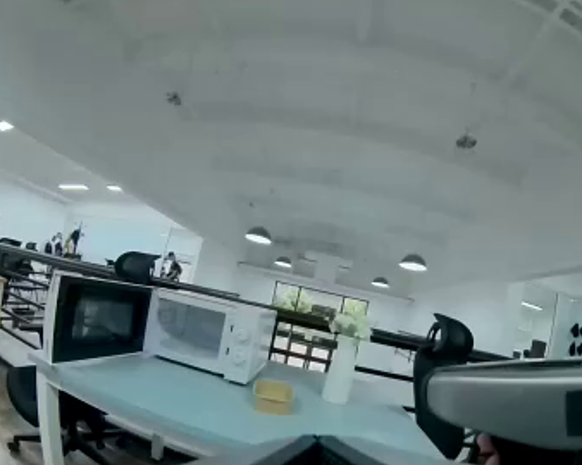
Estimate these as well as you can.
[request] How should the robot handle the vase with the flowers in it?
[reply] Grip it gently around the body and keep it upright so that it doesn't tip over.
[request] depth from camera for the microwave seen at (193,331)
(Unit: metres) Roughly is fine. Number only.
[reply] 0.8
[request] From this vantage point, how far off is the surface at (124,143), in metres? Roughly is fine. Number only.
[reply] 3.0
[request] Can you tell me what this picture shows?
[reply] It shows a tilted view of a bright, open office-like room, with a microwave, a small tan container and a vase of flowers on a table.
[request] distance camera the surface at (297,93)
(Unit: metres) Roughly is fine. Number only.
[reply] 3.0
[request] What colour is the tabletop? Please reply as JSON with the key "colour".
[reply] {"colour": "light blue"}
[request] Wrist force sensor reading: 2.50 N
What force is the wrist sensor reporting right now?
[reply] The wrist force sensor is reporting 2.50 N.
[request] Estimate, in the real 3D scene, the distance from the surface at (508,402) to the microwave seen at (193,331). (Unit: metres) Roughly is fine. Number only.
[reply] 0.9
